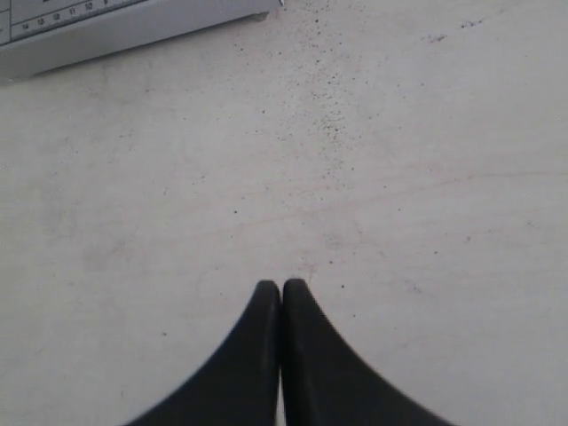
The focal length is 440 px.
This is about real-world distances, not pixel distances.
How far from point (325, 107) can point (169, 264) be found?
0.12 metres

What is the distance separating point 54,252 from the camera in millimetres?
255

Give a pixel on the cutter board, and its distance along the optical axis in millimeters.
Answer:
(106, 31), 231 millimeters

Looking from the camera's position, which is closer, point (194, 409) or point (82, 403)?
point (194, 409)

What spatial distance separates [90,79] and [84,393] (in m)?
0.18

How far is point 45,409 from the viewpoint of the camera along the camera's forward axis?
242 millimetres

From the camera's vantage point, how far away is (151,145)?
0.25 m

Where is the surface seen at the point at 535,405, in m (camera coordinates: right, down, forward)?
(0.103, 0.085, 0.179)

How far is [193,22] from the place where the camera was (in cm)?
23.2

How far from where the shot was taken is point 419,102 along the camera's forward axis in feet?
0.68

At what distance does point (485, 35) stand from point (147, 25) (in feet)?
0.55

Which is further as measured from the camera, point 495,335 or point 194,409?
point 495,335

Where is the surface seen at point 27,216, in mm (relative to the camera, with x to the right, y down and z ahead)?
(-152, 13, 263)

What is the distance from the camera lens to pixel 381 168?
0.686ft

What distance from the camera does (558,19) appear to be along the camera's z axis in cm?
19.6

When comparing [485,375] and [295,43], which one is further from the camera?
[295,43]

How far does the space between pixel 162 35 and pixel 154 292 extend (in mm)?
139

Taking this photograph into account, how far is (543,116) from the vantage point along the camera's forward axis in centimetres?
19.3
